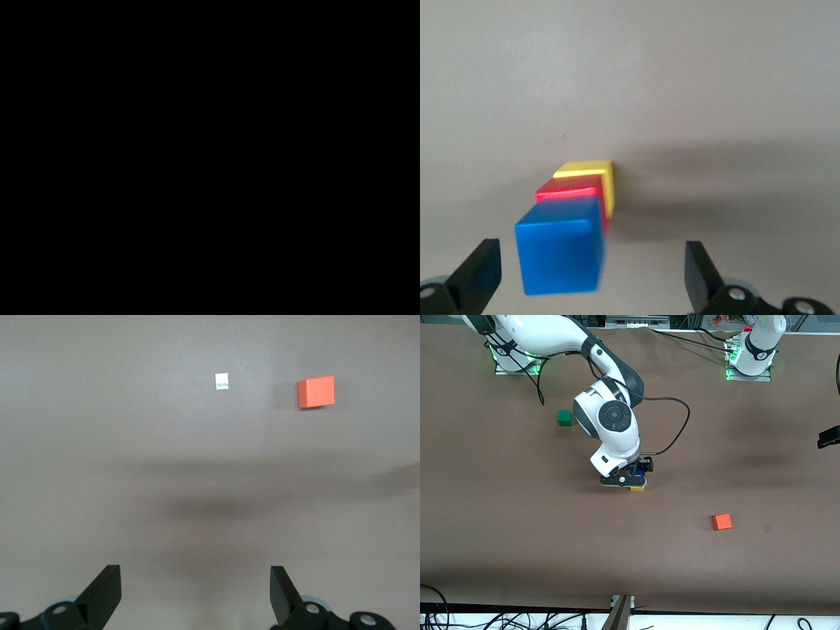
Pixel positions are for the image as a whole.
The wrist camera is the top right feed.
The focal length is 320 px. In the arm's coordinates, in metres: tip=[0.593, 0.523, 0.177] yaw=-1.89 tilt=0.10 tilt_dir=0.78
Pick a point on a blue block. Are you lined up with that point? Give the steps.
Blue block: at (560, 246)
Going straight down, the gripper lands at: (620, 178)
Gap right in the picture ≈ -0.025 m
Gap up in the picture ≈ -0.007 m
Picture right, in the arm's axes = (cos(yaw), sin(yaw)) = (cos(-1.89), sin(-1.89)) = (-0.314, -0.949)
Picture up, in the arm's axes = (-sin(yaw), cos(yaw)) = (0.949, -0.314)
Move = gap right × picture right + gap up × picture up = -0.025 × (-0.314, -0.949) + (-0.007) × (0.949, -0.314) = (0.001, 0.026) m
Target = tip + move = (0.593, 0.523) + (0.001, 0.026) = (0.594, 0.549) m
Distance to move = √(0.001² + 0.026²) = 0.026 m
Lined up (within 0.02 m)? 0.026 ≥ 0.02, so no
